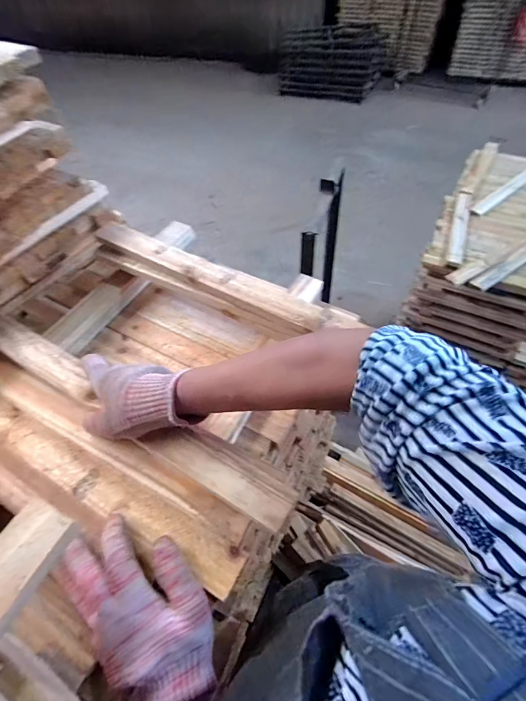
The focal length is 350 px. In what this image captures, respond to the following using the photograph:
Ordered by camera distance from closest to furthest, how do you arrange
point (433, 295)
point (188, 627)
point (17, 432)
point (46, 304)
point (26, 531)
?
point (26, 531) → point (188, 627) → point (17, 432) → point (46, 304) → point (433, 295)

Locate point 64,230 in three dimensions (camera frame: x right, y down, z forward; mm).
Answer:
(-374, -227, 655)

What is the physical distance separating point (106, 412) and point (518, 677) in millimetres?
346

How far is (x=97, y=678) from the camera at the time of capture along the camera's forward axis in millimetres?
310

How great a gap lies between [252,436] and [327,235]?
1.109 metres

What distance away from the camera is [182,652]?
286 mm

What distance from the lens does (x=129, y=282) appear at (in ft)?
2.010

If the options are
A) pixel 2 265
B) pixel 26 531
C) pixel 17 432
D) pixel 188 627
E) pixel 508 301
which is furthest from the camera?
pixel 508 301

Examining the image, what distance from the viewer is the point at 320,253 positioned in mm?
1420

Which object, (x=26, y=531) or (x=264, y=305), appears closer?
(x=26, y=531)

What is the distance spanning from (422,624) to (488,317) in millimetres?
1524

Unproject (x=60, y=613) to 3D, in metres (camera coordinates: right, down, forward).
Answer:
(-0.197, 0.256, 0.340)

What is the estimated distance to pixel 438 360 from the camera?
0.819 ft

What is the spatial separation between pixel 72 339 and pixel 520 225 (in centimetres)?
170.5

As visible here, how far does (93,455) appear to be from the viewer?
0.394 metres

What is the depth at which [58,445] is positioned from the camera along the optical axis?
1.325ft

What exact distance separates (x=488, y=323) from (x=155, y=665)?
159.9 centimetres

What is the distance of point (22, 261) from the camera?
61.0 centimetres

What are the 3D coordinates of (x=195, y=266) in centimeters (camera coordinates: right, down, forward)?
(-10.2, -12.8, 53.0)

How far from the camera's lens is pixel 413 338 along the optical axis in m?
0.274

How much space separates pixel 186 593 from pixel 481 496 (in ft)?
0.838

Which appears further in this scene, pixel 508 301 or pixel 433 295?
pixel 433 295

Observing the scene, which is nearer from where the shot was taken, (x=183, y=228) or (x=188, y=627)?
(x=188, y=627)
